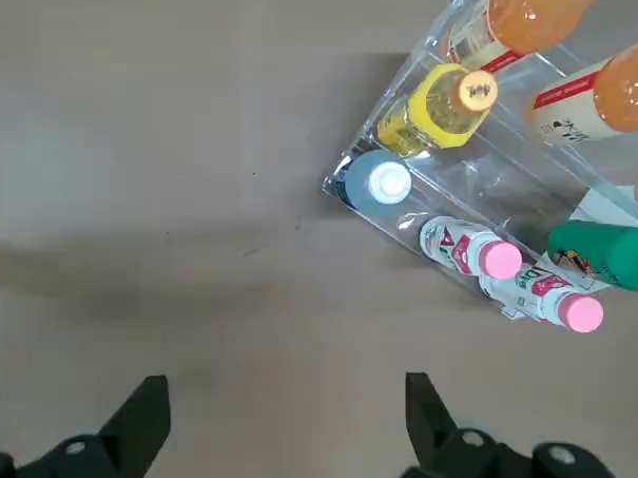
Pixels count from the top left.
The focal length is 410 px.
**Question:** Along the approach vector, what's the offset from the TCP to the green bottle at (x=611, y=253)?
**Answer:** About 0.261 m along the axis.

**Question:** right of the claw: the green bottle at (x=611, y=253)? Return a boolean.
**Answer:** True

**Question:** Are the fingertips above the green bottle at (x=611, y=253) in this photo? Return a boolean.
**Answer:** False.

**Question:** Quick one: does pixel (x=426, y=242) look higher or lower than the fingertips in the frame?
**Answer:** Pixel (x=426, y=242) is higher in the frame.

